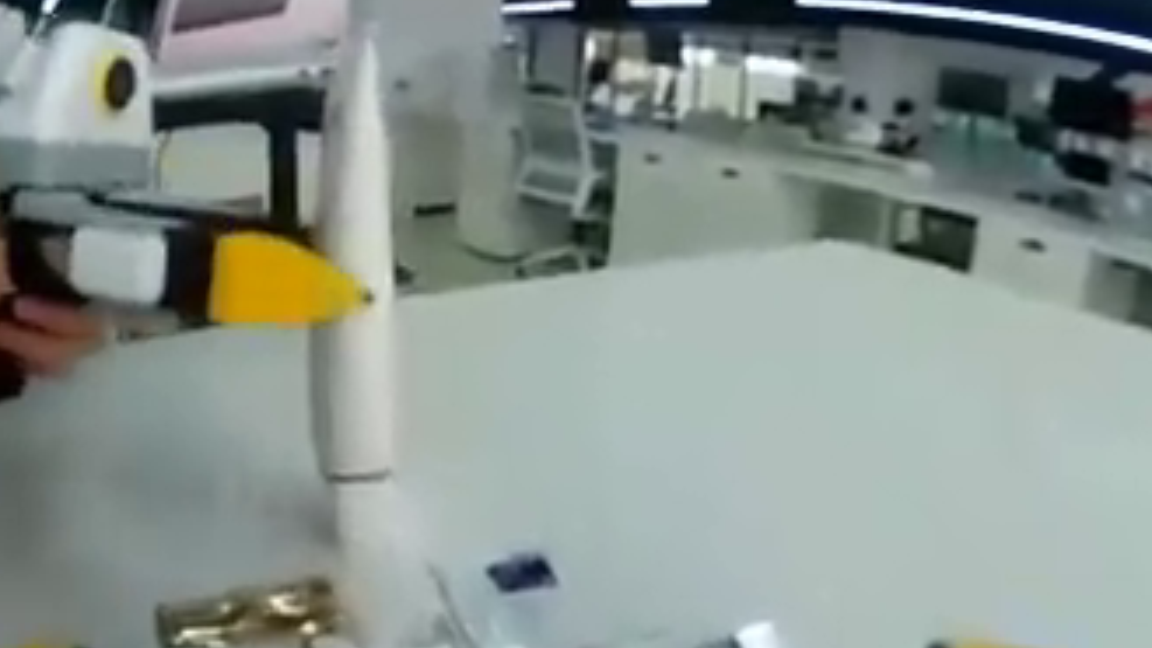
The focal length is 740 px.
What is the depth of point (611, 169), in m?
3.23
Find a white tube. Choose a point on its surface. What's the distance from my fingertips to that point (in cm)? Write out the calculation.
Where the fingertips would meet: pixel (557, 642), depth ≈ 12.8 cm
White tube: pixel (355, 359), depth ≈ 23.2 cm
Ahead = object depth - fingertip depth = 23.2 - 12.8 = 10.4 cm
Right of the fingertips ≈ -5.6 cm
Down from the fingertips ≈ -5.0 cm
Distance = sqrt(ahead^2 + right^2 + down^2) = sqrt(10.4^2 + (-5.6)^2 + (-5.0)^2) = 12.8 cm
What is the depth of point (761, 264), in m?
0.79
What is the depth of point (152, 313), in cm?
21.6
